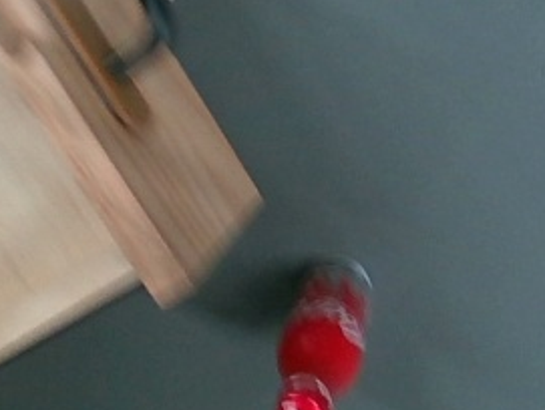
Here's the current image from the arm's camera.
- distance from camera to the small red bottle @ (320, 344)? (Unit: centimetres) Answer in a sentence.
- By my estimate, the small red bottle @ (320, 344) is 45.1 cm from the camera.
